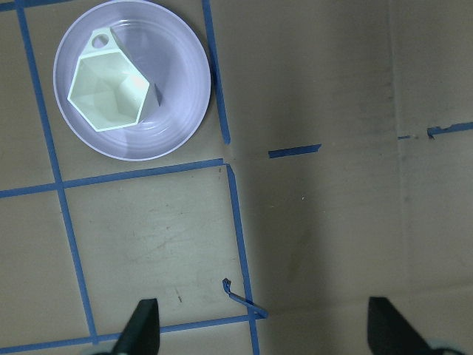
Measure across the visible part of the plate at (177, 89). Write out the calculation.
Real size ≈ 20.1 cm
Edges: (53, 80), (211, 80)
Size in the image = 211 − 53 = 158 px
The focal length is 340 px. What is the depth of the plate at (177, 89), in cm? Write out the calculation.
Depth = focal length × real size / size in the image = 340 × 20.1 / 158 = 43.3 cm
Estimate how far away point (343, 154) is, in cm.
48.0
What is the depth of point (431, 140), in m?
0.48
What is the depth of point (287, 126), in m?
0.47
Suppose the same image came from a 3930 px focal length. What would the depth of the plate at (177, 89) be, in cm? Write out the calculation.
Depth = focal length × real size / size in the image = 3930 × 20.1 / 158 = 500.0 cm
